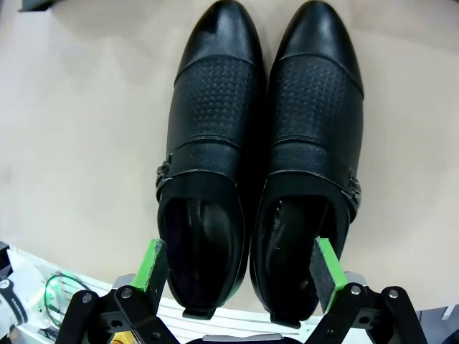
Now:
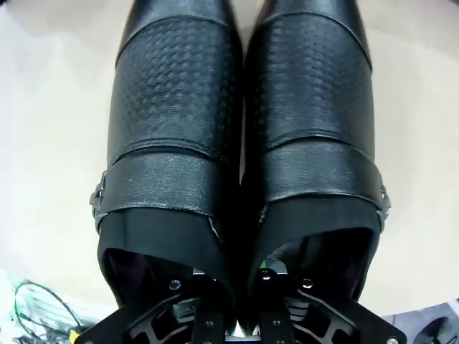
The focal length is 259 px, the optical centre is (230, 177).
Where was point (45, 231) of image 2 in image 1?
[88, 221]
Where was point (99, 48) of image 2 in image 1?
[149, 52]
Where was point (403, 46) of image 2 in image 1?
[426, 54]
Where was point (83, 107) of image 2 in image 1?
[134, 106]
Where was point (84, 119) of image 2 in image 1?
[135, 117]
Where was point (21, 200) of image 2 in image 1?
[65, 191]
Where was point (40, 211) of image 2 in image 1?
[85, 202]
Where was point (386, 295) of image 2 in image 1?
[411, 292]
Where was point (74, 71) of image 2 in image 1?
[125, 72]
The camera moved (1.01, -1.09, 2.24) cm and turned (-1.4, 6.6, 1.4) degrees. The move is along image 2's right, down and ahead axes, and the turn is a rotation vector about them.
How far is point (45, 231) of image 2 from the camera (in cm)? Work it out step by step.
Match in image 1: (88, 221)
Lens distortion: too large to triangulate
Estimated depth ≈ 25.9 cm
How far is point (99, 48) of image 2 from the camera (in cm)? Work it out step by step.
Match in image 1: (149, 52)
Lens distortion: too large to triangulate
Estimated depth ≈ 20.7 cm
